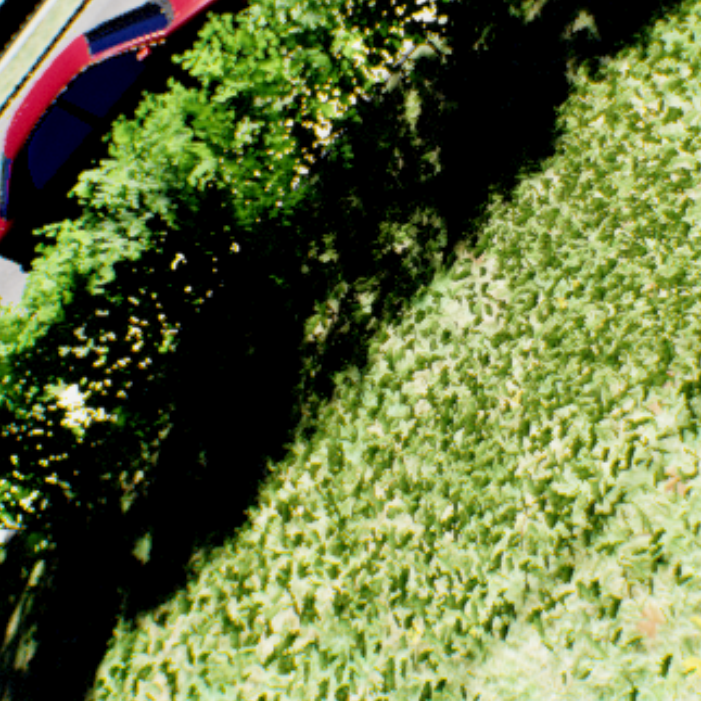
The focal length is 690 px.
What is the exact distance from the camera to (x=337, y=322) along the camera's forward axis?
6066mm

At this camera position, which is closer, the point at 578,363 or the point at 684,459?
the point at 684,459

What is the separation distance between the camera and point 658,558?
3.72 m

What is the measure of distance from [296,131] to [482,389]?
277 centimetres

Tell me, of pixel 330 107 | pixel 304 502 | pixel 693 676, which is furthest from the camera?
pixel 330 107

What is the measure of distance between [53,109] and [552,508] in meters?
7.54

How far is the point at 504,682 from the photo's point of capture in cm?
414

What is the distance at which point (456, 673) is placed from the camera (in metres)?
4.37

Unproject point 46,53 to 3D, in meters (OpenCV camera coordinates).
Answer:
(-6.87, -6.91, 16.29)

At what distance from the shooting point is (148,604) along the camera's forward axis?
260 inches

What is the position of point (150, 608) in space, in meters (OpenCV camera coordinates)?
(-1.61, 2.11, 6.58)

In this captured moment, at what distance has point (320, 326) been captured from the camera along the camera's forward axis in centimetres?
632

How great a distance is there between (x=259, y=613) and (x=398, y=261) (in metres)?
2.86

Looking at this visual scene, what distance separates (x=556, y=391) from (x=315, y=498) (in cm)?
217

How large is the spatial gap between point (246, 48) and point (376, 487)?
3.91 meters

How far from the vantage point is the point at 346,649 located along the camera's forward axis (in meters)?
5.00

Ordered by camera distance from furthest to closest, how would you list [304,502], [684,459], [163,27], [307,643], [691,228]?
1. [163,27]
2. [304,502]
3. [307,643]
4. [691,228]
5. [684,459]

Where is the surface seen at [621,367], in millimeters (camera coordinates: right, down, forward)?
(1699, 101, 4180)

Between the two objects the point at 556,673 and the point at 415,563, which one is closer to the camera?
the point at 556,673

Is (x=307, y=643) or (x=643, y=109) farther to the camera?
(x=307, y=643)

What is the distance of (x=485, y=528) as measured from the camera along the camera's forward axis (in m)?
4.45

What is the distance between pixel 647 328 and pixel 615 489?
97 centimetres

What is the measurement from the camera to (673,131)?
4.41 metres
